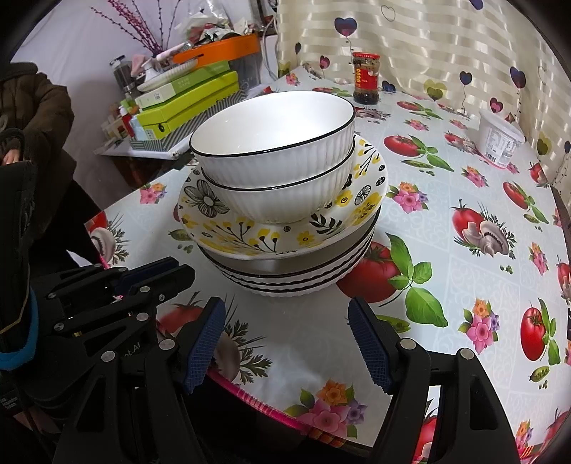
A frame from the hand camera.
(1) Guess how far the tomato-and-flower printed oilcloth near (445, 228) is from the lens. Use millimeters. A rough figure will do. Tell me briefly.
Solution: The tomato-and-flower printed oilcloth near (445, 228) sits about 209 millimetres away.
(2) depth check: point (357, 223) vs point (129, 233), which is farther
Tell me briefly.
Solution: Looks like point (129, 233).
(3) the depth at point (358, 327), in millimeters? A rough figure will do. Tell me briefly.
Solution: About 101 millimetres.
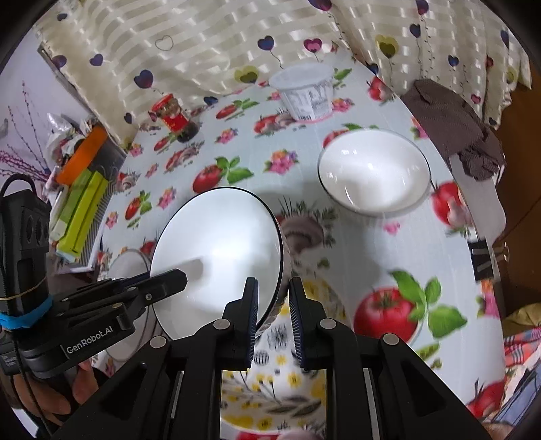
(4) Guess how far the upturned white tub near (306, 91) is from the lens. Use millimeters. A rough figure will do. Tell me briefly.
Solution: The upturned white tub near (306, 91) sits about 274 millimetres away.
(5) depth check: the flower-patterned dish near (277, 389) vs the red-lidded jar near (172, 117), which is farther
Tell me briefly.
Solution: Looks like the red-lidded jar.
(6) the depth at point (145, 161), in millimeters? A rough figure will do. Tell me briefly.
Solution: About 545 millimetres.
